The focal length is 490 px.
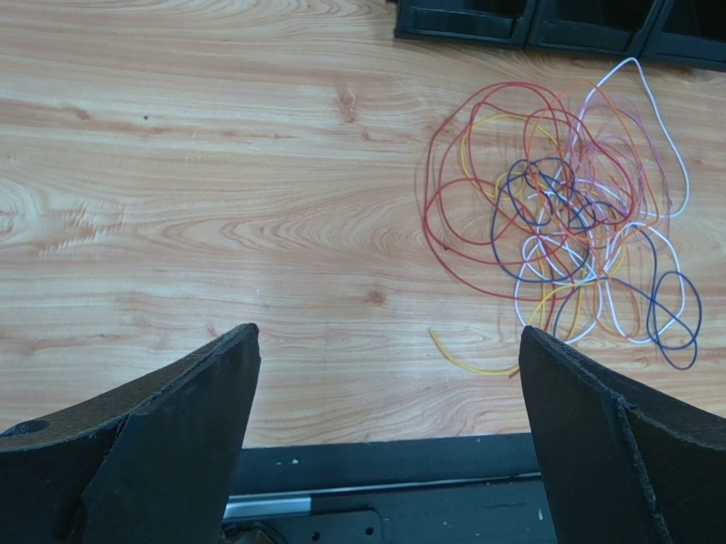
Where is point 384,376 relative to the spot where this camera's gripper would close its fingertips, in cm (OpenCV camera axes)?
(1.0, 6.5, 25.1)

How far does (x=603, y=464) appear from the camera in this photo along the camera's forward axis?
0.09 meters

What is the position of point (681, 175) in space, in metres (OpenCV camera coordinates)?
(0.327, -0.099, 0.483)

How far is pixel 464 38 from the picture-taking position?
42.8cm

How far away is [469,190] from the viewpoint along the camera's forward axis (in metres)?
0.44

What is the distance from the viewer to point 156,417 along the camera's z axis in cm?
8.5

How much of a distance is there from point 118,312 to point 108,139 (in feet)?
0.45

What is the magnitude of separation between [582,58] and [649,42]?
61 mm

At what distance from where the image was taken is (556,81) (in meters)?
0.47

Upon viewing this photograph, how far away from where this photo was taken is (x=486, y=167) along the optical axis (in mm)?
446

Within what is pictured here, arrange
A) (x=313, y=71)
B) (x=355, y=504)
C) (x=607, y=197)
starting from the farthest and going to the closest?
(x=607, y=197)
(x=313, y=71)
(x=355, y=504)

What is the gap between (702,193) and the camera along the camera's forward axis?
0.48m

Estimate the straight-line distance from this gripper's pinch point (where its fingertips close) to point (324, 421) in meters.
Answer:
0.26

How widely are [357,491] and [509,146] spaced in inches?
13.04

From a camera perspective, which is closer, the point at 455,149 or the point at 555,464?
the point at 555,464

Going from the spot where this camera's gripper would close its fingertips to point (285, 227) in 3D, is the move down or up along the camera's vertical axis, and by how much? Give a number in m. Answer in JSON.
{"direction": "up", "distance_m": 0.057}

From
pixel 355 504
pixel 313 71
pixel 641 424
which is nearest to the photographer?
pixel 641 424

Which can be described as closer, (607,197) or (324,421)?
(324,421)

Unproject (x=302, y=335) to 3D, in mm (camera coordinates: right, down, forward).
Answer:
(-47, 50, 395)

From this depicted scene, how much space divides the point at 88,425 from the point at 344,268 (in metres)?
0.34

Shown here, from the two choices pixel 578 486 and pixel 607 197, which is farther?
pixel 607 197

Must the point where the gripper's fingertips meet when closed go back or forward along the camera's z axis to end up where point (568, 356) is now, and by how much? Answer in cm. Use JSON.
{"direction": "back", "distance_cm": 3.9}

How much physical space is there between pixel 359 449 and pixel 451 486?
0.267ft

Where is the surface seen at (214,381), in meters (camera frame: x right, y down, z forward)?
(-0.033, 0.025, 0.112)

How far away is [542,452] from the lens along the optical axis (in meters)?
0.12

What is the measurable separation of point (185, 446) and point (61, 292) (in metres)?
0.33

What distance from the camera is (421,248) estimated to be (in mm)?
423
